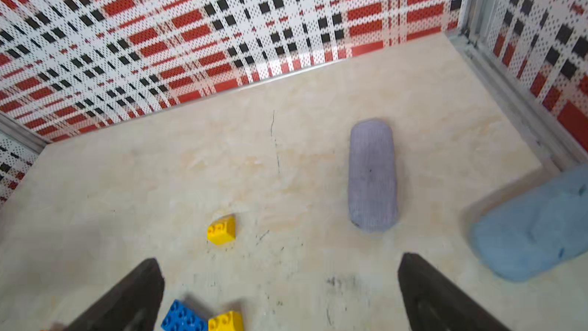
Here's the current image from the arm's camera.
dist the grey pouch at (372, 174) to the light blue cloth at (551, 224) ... 6.7 inches.
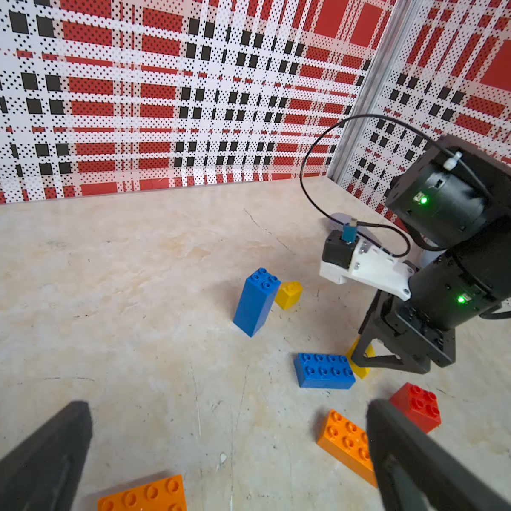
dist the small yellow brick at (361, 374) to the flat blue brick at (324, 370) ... 2.4 inches.
